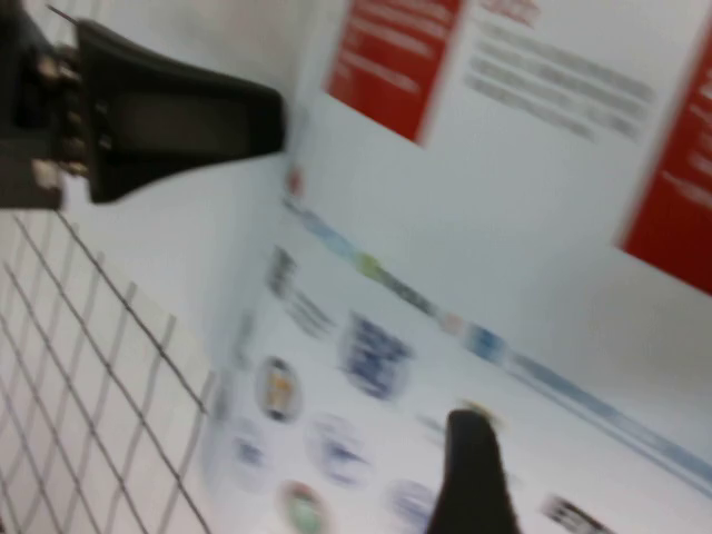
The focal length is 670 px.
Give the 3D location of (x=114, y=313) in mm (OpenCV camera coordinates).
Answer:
(-122, 16, 345)

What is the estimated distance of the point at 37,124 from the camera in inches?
9.00

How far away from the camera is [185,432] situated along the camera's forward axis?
28.5 centimetres

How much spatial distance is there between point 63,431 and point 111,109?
22.5 cm

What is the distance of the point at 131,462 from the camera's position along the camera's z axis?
12.72 inches

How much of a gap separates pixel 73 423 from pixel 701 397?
0.336 metres

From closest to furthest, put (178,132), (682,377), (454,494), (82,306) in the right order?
(454,494) < (682,377) < (178,132) < (82,306)

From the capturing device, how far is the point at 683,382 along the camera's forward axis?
0.433 ft

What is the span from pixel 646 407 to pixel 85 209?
0.302 m

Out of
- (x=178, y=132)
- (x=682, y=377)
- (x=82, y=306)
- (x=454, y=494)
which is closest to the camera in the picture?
(x=454, y=494)

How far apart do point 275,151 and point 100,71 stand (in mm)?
63

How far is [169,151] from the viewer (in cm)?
23.8

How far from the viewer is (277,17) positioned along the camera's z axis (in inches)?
8.62

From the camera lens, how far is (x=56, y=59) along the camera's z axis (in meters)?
0.228

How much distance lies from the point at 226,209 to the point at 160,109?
0.040 m

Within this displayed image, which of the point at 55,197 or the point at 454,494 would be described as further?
the point at 55,197

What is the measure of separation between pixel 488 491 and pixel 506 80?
4.04 inches

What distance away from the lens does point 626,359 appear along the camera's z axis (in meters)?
0.139

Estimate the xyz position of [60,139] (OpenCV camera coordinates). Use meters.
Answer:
(-0.102, -0.049, 0.237)

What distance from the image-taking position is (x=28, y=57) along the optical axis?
0.219m

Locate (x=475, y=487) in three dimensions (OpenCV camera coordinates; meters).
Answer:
(0.016, 0.027, 0.090)

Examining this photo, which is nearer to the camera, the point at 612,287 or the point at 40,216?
the point at 612,287

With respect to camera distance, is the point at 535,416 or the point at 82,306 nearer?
the point at 535,416
